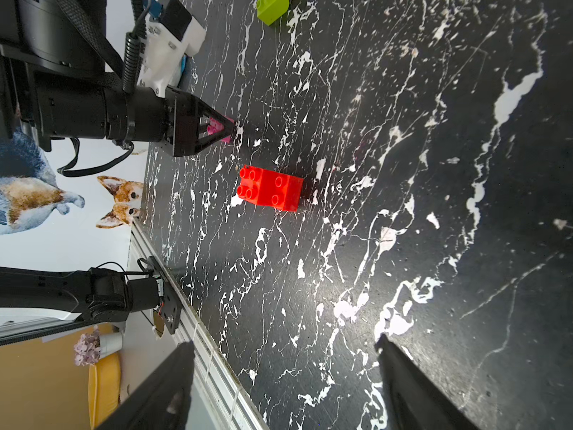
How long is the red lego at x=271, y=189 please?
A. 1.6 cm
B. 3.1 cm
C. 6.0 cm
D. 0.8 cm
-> C
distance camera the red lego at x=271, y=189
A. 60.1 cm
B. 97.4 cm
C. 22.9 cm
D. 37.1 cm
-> C
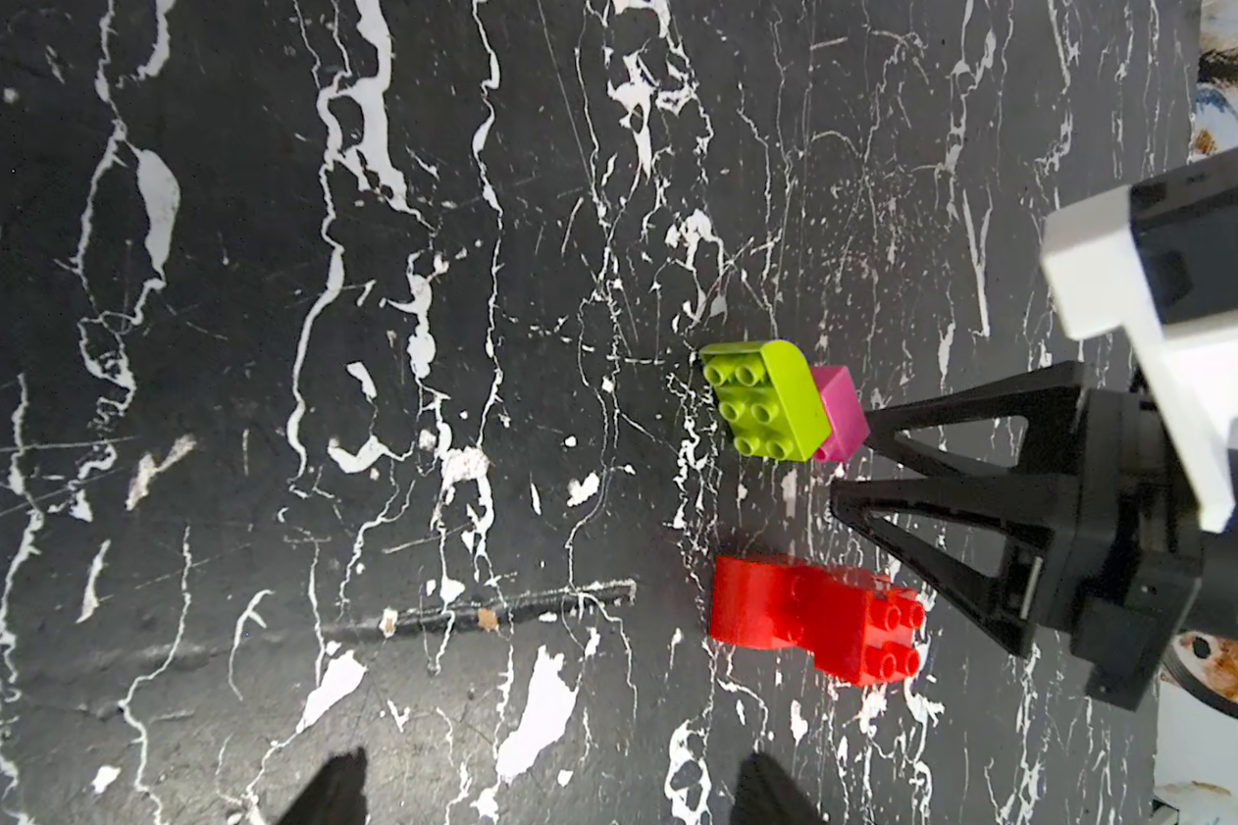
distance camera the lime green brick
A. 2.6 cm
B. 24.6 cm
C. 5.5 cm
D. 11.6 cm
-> B
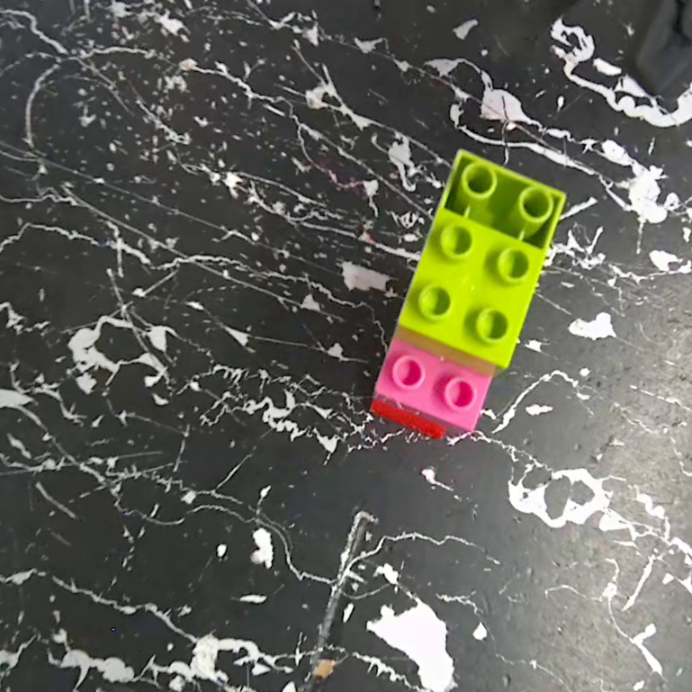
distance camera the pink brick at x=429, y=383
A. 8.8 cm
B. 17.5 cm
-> B
